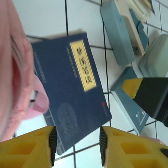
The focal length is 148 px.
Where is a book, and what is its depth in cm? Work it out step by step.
Location: (69, 86)
Opposite edges: (54, 38), (84, 137)
Size in pixels = sqrt((84 - 54)^2 + (137 - 38)^2) = 103 px
True size: about 17.9 cm
Distance = focal length * true size / size in pixels = 148 * 17.9 / 103 = 25.7 cm
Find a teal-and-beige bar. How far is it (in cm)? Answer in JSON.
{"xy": [121, 30], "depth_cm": 31.5}
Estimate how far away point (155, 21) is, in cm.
49.2
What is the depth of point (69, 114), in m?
0.249
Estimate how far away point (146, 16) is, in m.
0.412
